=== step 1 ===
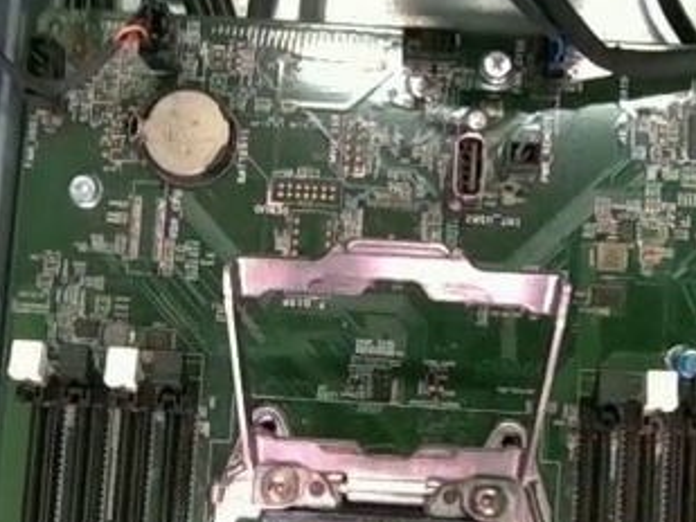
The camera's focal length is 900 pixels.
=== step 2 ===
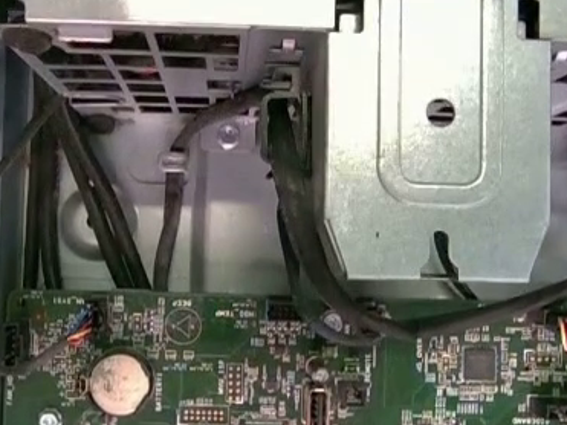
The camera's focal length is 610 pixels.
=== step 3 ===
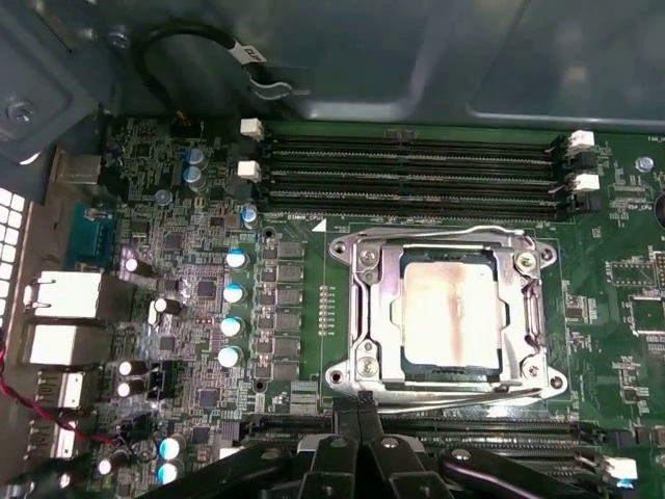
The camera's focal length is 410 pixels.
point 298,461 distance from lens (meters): 0.107
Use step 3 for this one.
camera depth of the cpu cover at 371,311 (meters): 0.175
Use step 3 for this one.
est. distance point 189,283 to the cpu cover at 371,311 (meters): 0.080
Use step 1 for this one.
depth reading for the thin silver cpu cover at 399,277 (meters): 0.206
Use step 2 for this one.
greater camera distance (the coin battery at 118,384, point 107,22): coin battery at 118,384
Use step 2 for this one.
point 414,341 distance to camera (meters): 0.211
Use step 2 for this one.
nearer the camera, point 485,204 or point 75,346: point 485,204
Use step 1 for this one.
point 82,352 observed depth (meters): 0.192
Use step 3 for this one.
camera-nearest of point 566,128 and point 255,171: point 255,171
